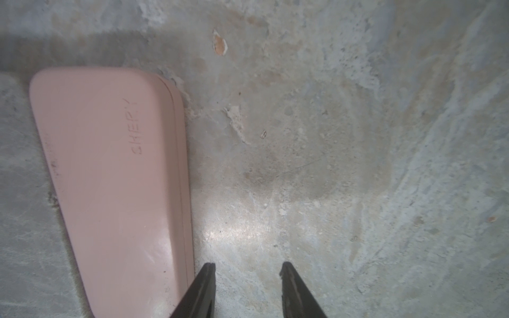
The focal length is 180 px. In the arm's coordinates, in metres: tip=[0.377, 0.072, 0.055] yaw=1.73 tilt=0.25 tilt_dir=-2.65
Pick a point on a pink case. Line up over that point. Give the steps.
Pink case: at (108, 114)
Where the gripper would land: (253, 226)
Gap right in the image ≈ -0.072 m
Gap up in the image ≈ 0.074 m
Image right, in the arm's axes = (cos(yaw), sin(yaw)) = (cos(1.73), sin(1.73)) = (-0.159, 0.987)
Image up, in the arm's axes = (-sin(yaw), cos(yaw)) = (-0.987, -0.159)
Move = gap right × image right + gap up × image up = -0.072 × (-0.159, 0.987) + 0.074 × (-0.987, -0.159) = (-0.062, -0.083) m
New position = tip + move = (0.377, 0.072) + (-0.062, -0.083) = (0.315, -0.011) m
Length of the move = √((-0.062)² + (-0.083)²) = 0.104 m
Lined up already (within 0.02 m)? 0.104 ≥ 0.02, so no
